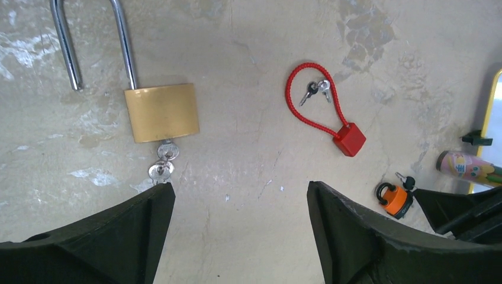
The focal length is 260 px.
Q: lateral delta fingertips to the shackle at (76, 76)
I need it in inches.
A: 5.1 in left
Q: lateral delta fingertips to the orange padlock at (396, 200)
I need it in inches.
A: 9.0 in right
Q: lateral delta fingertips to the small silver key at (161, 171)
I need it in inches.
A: 3.2 in left
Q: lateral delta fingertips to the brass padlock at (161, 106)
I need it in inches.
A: 2.8 in left
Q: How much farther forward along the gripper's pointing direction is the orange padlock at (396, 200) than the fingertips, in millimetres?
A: 120 mm
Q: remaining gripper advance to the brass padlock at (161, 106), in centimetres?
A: 8.7 cm
